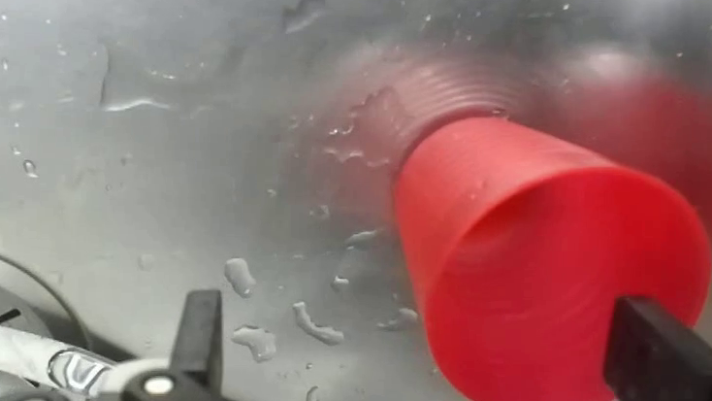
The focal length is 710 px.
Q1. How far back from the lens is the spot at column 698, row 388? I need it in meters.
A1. Approximately 0.132 meters.

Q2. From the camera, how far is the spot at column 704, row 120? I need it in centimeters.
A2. 27.1 centimeters from the camera.

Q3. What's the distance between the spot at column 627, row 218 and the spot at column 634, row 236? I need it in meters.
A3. Estimated: 0.005 meters.

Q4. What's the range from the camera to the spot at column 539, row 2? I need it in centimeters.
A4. That's 24.9 centimeters.

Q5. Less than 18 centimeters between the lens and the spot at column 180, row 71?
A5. No

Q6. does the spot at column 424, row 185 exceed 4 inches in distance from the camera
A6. Yes

